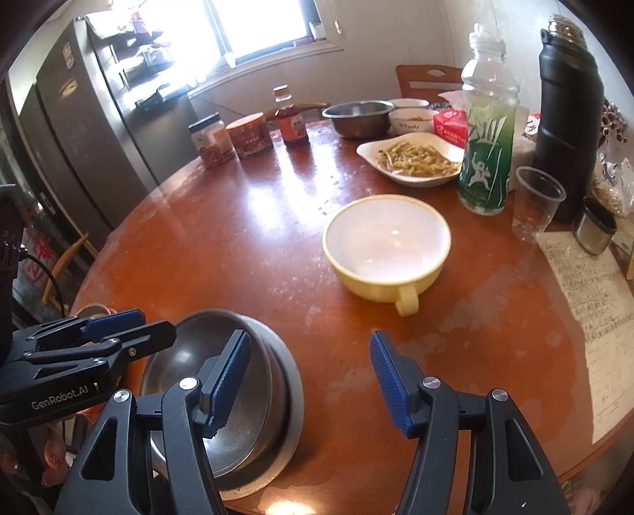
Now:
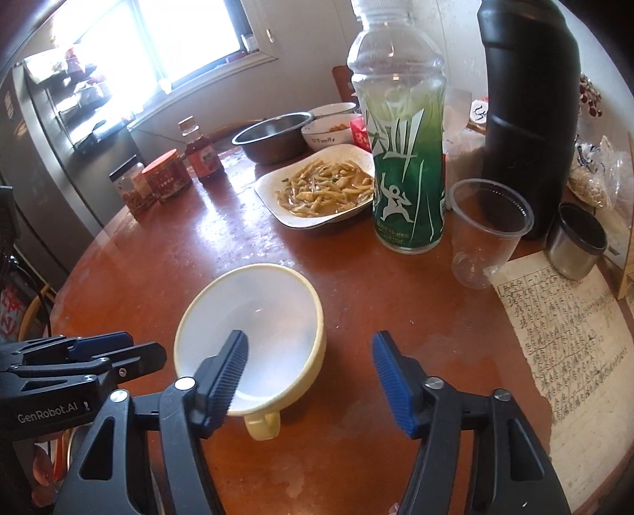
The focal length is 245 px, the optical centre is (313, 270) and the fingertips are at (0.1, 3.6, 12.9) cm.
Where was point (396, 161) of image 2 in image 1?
[484, 146]
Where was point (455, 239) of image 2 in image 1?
[516, 208]
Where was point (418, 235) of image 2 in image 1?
[491, 199]
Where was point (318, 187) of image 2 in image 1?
[410, 160]
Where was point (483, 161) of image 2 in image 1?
[533, 161]
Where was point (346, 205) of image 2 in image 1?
[435, 176]
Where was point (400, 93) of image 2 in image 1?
[486, 103]
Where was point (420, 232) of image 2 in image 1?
[493, 198]
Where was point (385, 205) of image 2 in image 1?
[472, 175]
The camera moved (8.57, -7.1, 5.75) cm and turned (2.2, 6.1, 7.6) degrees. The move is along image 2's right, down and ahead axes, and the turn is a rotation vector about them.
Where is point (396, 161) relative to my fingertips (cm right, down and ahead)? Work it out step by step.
Match in image 1: (484, 146)
Lens distortion: too large to triangulate
Estimated depth ≈ 15.4 cm
Right of the camera ≈ 5.9 cm
Down from the camera ≈ -7.7 cm
From the fingertips = (right, down, depth) − fingertips = (5.9, -7.7, 15.4) − (0.1, 3.6, 12.9) = (5.8, -11.3, 2.5) cm
If I closed now, would that point be between the fingertips? no
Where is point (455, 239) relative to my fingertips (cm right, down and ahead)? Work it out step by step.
Match in image 1: (516, 208)
Lens distortion: too large to triangulate
Estimated depth ≈ 16.5 cm
Right of the camera ≈ 11.0 cm
Down from the camera ≈ -2.4 cm
From the fingertips = (right, down, depth) − fingertips = (11.0, -2.4, 16.5) − (0.1, 3.6, 12.9) = (10.9, -6.0, 3.6) cm
If I closed now, would that point be between the fingertips? no
